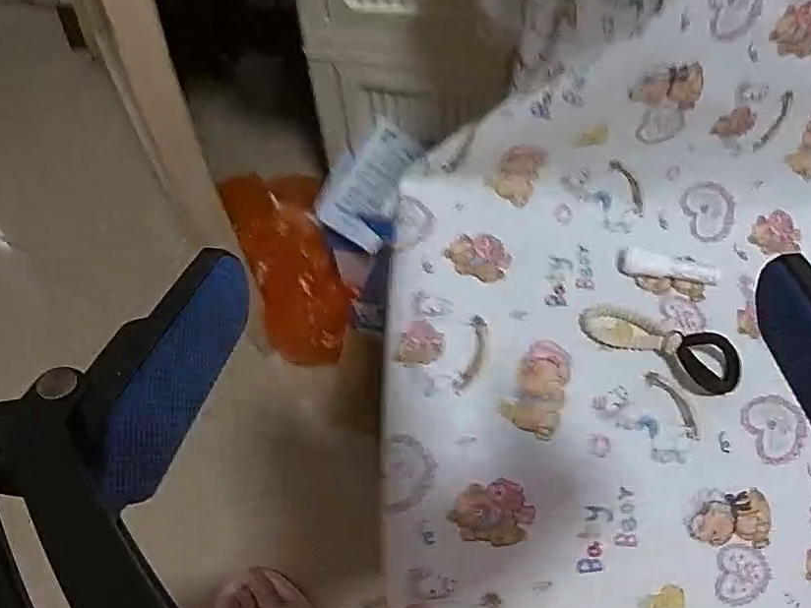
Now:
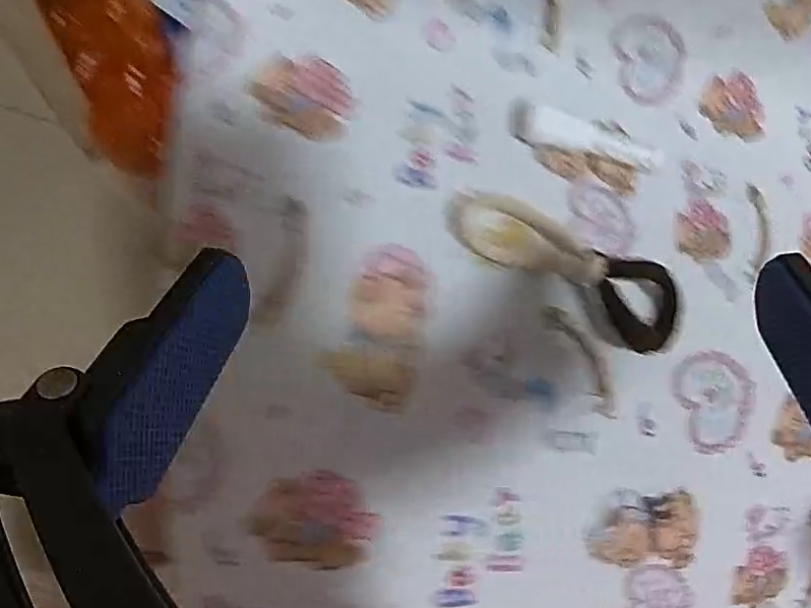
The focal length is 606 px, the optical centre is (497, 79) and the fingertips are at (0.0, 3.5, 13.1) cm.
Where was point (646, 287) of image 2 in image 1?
[712, 350]
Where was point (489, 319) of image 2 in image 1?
[609, 380]
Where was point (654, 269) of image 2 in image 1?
[715, 337]
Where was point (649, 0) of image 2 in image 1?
[700, 171]
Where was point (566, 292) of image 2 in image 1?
[660, 362]
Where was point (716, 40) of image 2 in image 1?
[755, 190]
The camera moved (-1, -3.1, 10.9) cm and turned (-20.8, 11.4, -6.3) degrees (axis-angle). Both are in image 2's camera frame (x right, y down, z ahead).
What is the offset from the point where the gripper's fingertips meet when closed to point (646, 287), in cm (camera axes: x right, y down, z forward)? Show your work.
Same point in image 1: (712, 350)
Lens distortion: too large to triangulate
Depth ≈ 18.6 cm
Right of the camera ≈ 4.9 cm
Down from the camera ≈ 6.8 cm
From the fingertips = (right, down, depth) - fingertips = (4.9, 6.8, 18.6) - (0.0, 3.5, 13.1) = (4.9, 3.3, 5.5) cm
Between the fingers? no
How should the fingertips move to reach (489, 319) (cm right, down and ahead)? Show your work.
Same point in image 1: (609, 380)
Lens distortion: too large to triangulate
Depth ≈ 16.9 cm
Right of the camera ≈ -0.2 cm
Down from the camera ≈ 7.1 cm
From the fingertips = (right, down, depth) - fingertips = (-0.2, 7.1, 16.9) - (0.0, 3.5, 13.1) = (-0.2, 3.6, 3.8) cm
Between the fingers? no
